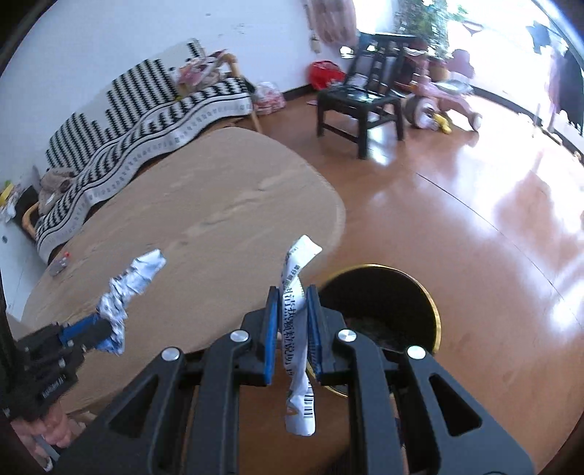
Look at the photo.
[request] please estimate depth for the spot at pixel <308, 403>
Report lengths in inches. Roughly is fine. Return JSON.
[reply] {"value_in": 4}
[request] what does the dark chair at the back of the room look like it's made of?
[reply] dark painted wood
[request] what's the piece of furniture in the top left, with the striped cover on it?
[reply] it looks like a sofa or bench draped with a black and white striped cover.
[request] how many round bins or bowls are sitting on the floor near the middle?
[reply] there is one.
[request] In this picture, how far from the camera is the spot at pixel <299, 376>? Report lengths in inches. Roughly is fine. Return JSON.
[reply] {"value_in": 4}
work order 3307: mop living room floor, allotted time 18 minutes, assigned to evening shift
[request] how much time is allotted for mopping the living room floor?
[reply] 18 minutes
